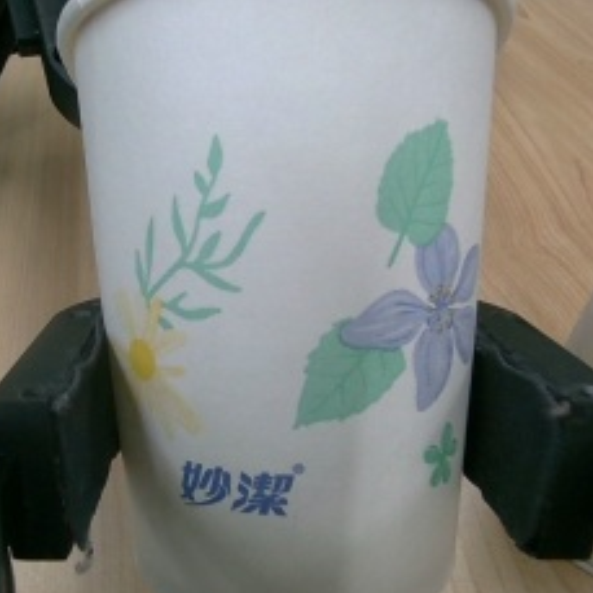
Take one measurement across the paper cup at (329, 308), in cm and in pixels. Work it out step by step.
True span ≈ 5.0 cm
Edges: (104, 308), (472, 308)
Span in pixels = 472 − 104 = 368 px
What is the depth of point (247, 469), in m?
0.073
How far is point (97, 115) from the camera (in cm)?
7.3
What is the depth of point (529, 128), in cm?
31.9
